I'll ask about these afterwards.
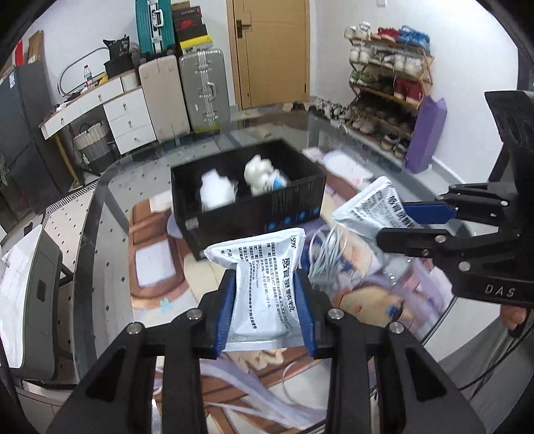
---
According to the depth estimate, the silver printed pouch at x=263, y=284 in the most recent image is 12.0cm from the camera.
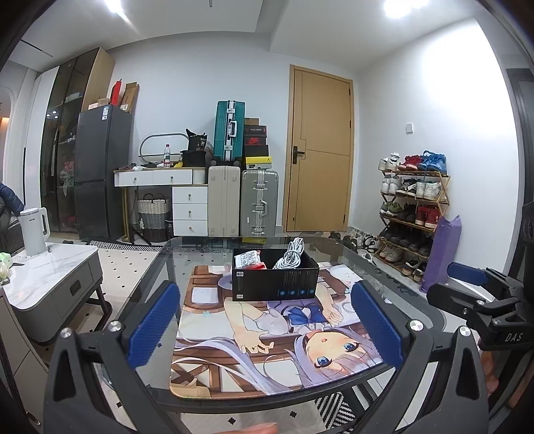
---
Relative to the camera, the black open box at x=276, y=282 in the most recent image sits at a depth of 39.4cm.
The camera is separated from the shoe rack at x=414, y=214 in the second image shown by 136.9cm.
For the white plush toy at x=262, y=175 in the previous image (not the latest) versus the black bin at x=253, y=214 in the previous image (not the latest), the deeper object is the white plush toy.
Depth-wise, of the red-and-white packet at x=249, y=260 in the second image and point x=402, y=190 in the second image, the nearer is the red-and-white packet at x=249, y=260 in the second image.
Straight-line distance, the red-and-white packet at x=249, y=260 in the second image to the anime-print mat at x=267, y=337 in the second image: 16.1cm.
